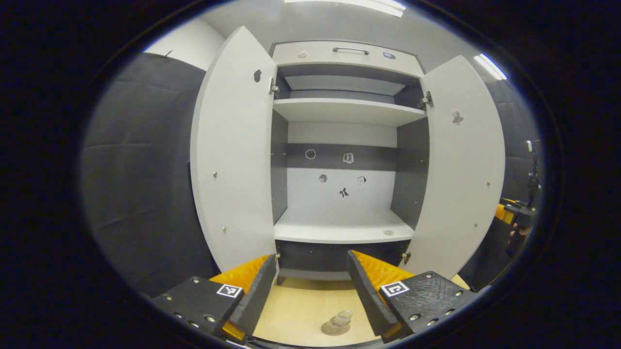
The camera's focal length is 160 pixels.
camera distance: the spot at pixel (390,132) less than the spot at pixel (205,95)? no
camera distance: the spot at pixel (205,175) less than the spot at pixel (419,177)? yes
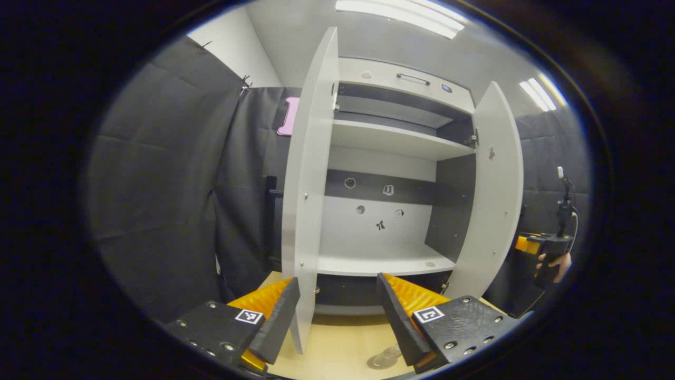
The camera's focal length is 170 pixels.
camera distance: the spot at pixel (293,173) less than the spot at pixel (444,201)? yes
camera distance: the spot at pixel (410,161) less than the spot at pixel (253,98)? yes
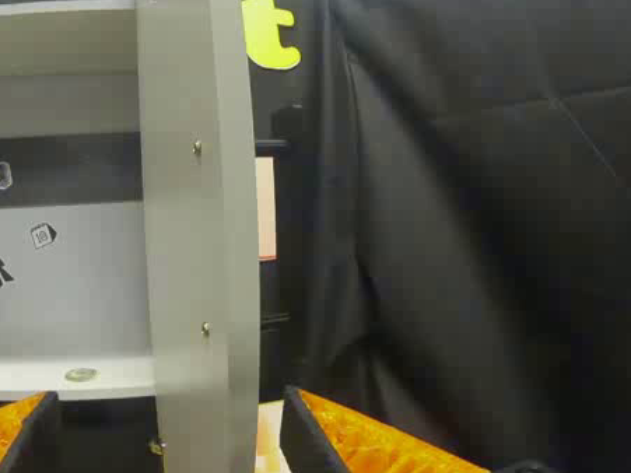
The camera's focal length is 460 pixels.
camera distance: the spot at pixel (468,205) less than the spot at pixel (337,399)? yes
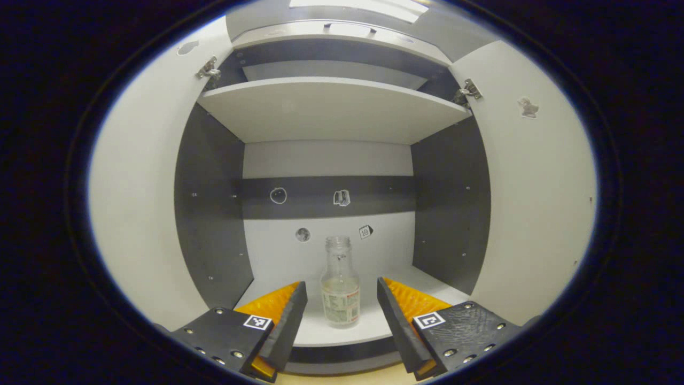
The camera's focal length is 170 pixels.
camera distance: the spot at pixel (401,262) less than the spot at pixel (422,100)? no
